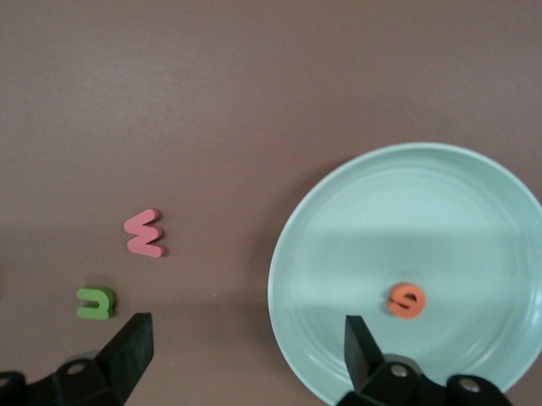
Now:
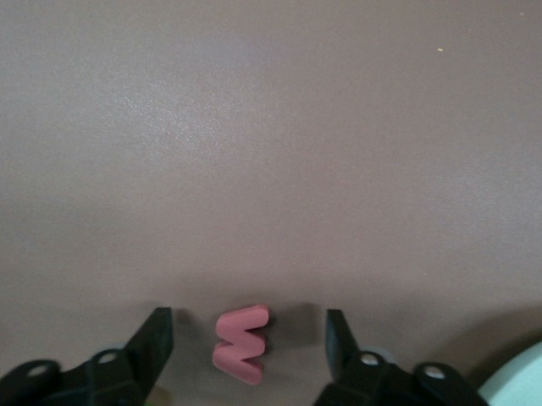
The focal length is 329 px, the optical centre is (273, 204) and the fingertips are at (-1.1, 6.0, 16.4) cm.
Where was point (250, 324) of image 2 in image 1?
[145, 220]
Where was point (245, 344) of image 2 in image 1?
[145, 234]
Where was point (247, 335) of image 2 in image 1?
[145, 227]
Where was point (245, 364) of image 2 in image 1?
[149, 246]
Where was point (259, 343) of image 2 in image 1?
[154, 231]
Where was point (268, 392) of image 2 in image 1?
[171, 261]
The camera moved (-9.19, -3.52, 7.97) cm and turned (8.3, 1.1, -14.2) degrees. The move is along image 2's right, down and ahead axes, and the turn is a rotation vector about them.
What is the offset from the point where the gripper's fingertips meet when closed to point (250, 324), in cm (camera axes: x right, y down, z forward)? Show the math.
Same point in image 1: (145, 220)
Lens distortion: small
With the camera's turn undone = (145, 220) rotated by (-8.3, -1.1, 14.2) degrees = (130, 235)
Parallax in x = 130 - 250 = -120 px
Pixels from centre = 130 - 273 = -143 px
Depth = (focal length × move right - pixels from centre × move ahead) / parallax = (329 × (-9.19) - (-143) × 7.97) / (-120) = (-3023.51 - (-1139.71)) / (-120) = -1883.8 / (-120) = 15.7 cm
Right of the camera = (x - centre x) × depth / focal length = (250 - 273) × 15.7 / 329 = -1.1 cm
Down from the camera = (y - centre y) × depth / focal length = (324 - 204) × 15.7 / 329 = 5.7 cm
From the fingertips = (right, down, depth) - fingertips = (-1.1, 5.7, 15.7) - (-1.1, 6.0, 16.4) = (0.0, -0.3, -0.7) cm
Between the fingers? yes
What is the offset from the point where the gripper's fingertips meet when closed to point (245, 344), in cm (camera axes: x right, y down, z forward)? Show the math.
Same point in image 1: (145, 234)
Lens distortion: small
With the camera's turn undone = (145, 234) rotated by (-8.3, -1.1, 14.2) degrees = (126, 249)
Parallax in x = 126 - 245 = -119 px
Pixels from centre = 126 - 273 = -147 px
Depth = (focal length × move right - pixels from centre × move ahead) / parallax = (329 × (-9.19) - (-147) × 7.97) / (-119) = (-3023.51 - (-1171.59)) / (-119) = -1851.92 / (-119) = 15.6 cm
Right of the camera = (x - centre x) × depth / focal length = (245 - 273) × 15.6 / 329 = -1.3 cm
Down from the camera = (y - centre y) × depth / focal length = (344 - 204) × 15.6 / 329 = 6.6 cm
From the fingertips = (right, down, depth) - fingertips = (-1.3, 6.6, 15.6) - (-1.1, 6.0, 16.4) = (-0.2, 0.6, -0.8) cm
Between the fingers? yes
